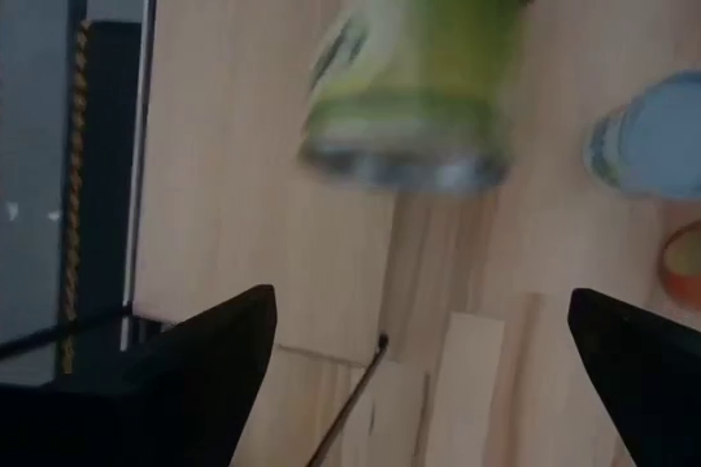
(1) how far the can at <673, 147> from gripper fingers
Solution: Approximately 6.9 inches
